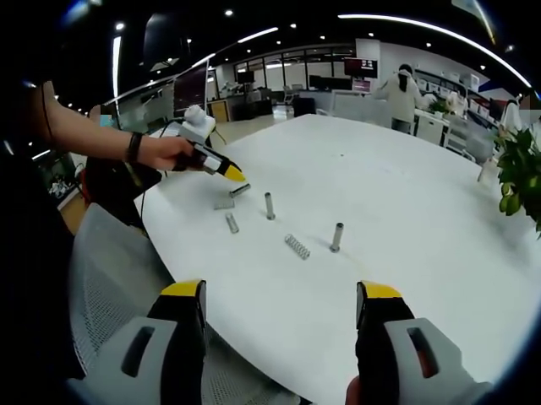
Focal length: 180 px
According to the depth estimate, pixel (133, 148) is 26 cm from the camera.
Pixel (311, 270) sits 26 cm from the camera.
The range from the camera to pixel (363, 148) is 61 cm.
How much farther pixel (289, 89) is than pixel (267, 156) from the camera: 413 cm.
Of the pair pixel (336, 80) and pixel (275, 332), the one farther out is pixel (336, 80).
